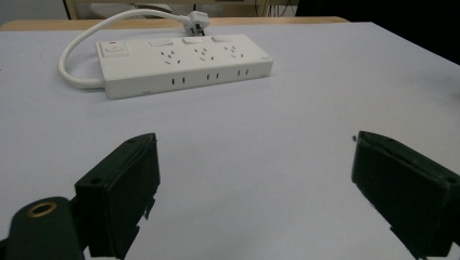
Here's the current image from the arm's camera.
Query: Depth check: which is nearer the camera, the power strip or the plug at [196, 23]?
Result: The power strip
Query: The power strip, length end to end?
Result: 210mm
